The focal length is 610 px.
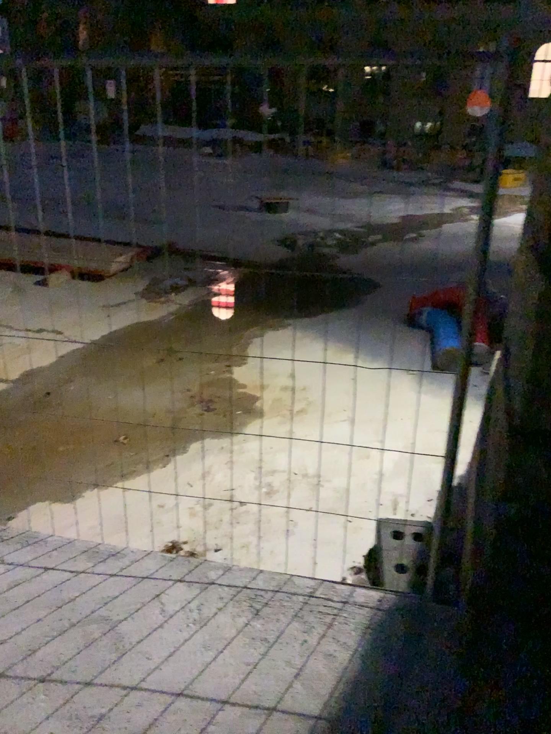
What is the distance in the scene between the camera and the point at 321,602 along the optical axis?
2029 mm

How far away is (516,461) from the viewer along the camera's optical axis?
1.92 meters

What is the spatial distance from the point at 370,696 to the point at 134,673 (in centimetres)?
68

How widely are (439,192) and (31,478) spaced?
101 inches

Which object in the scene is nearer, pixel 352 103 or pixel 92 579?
pixel 352 103

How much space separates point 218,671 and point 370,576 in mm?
740

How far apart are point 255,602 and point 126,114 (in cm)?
161

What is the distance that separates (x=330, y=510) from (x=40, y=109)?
2.11 meters

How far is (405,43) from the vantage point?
1.63 m

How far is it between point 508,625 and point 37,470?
2.47 metres

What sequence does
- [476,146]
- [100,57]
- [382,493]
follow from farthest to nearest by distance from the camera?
[382,493] > [100,57] > [476,146]

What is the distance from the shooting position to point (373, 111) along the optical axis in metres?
1.70

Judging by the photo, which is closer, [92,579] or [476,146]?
[476,146]

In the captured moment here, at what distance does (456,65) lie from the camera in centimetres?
161

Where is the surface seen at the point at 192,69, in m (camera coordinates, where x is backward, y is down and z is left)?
(-1.76, -0.84, 0.24)

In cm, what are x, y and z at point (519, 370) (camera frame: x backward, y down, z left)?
(-190, 3, -77)

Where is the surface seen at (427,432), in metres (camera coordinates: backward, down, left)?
(-3.65, 0.44, -0.92)

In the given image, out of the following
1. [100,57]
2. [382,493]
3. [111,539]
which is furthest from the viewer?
[382,493]

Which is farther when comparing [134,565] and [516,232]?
[134,565]

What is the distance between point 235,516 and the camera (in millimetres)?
2865

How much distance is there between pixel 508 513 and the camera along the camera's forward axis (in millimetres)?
1947

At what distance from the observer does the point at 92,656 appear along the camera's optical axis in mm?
1822

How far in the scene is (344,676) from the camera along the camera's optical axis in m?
1.75
